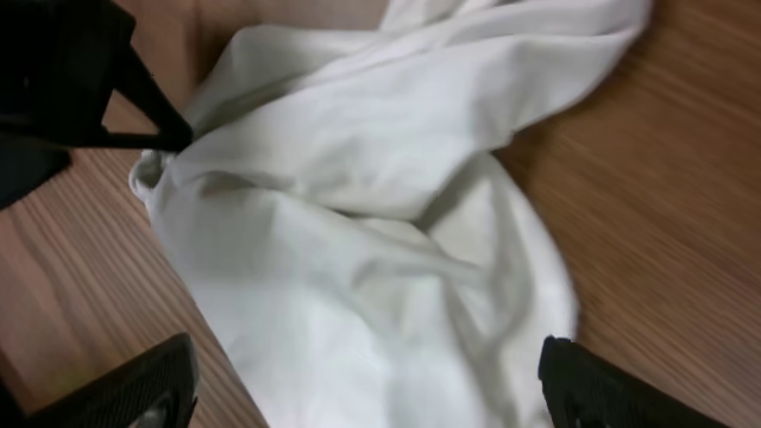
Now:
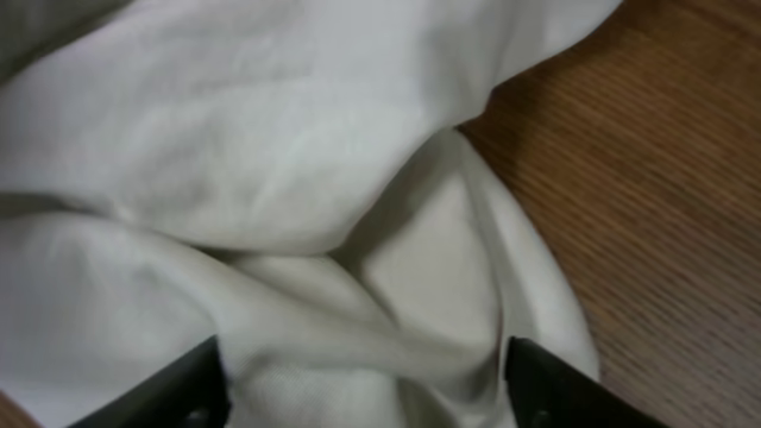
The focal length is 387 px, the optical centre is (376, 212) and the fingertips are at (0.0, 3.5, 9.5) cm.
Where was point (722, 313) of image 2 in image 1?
[668, 284]
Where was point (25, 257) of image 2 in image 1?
[243, 210]
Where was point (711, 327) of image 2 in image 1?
[659, 292]
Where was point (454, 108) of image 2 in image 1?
[487, 140]
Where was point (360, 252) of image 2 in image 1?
[427, 222]
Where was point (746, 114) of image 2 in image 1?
[680, 154]
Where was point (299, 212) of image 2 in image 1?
[394, 191]
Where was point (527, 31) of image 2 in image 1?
[537, 99]
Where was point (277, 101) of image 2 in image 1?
[387, 132]
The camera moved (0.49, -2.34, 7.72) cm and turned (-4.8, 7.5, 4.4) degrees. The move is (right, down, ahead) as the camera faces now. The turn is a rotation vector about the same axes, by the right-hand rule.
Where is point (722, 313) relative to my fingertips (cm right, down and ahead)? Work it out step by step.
In image 1: (668, 284)
Lens distortion: small
With the camera's turn undone = (668, 284) rotated by (4.8, -7.5, -4.4) degrees = (596, 228)
Parallax in x = 596 − 722 = -126 px
Pixels from centre = 596 − 376 = 220 px
Depth = (focal length × move right − pixels from centre × move ahead) ÷ parallax = (387 × 0.49 − 220 × 7.72) ÷ (-126) = (189.63 − 1698.4) ÷ (-126) = -1508.77 ÷ (-126) = 12.0 cm
Right of the camera ≈ 10.9 cm
Down from the camera ≈ 3.2 cm
Offset = (right, down, depth) − fingertips = (10.9, 3.2, 12.0) − (0.0, 3.5, 9.5) = (10.9, -0.3, 2.5) cm
Between the fingers? no
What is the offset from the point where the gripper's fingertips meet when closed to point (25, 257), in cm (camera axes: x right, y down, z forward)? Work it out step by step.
In image 1: (243, 210)
Lens distortion: small
With the camera's turn undone = (243, 210) rotated by (4.8, -7.5, -4.4) degrees = (182, 189)
Parallax in x = 182 − 25 = 157 px
Pixels from centre = 182 − 376 = -194 px
Depth = (focal length × move right − pixels from centre × move ahead) ÷ parallax = (387 × 0.49 − (-194) × 7.72) ÷ 157 = (189.63 − (-1497.68)) ÷ 157 = 1687.31 ÷ 157 = 10.7 cm
Right of the camera = (x − centre x) × depth ÷ focal length = (25 − 376) × 10.7 ÷ 387 = -9.7 cm
Down from the camera = (y − centre y) × depth ÷ focal length = (257 − 212) × 10.7 ÷ 387 = 1.2 cm
Offset = (right, down, depth) − fingertips = (-9.7, 1.2, 10.7) − (0.0, 3.5, 9.5) = (-9.7, -2.3, 1.2) cm
Between the fingers? no
